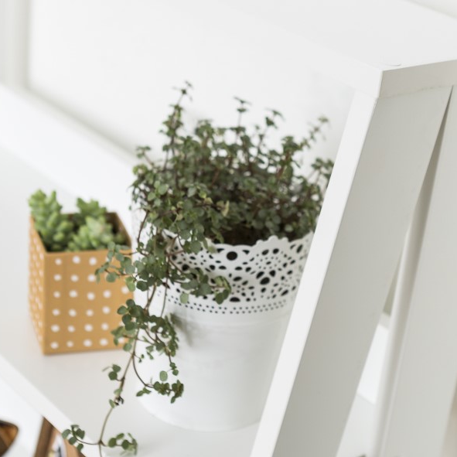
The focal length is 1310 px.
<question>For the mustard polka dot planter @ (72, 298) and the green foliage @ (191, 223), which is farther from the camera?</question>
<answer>The mustard polka dot planter</answer>
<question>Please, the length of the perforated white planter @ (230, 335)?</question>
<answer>0.144m</answer>
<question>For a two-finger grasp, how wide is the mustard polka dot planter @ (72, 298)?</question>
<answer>0.074m</answer>
